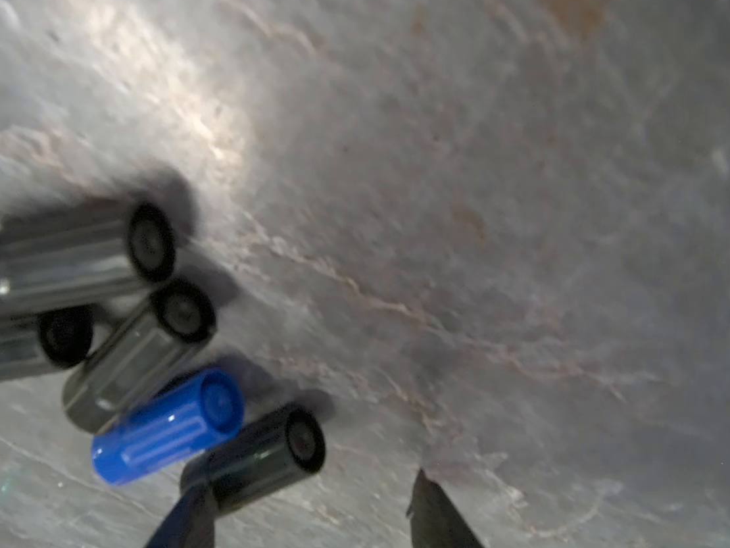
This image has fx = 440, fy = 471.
Input: Test item: indicate whether the blue cap at (189, 419) is located left or right of the gripper.
Output: It's left for the blue cap at (189, 419).
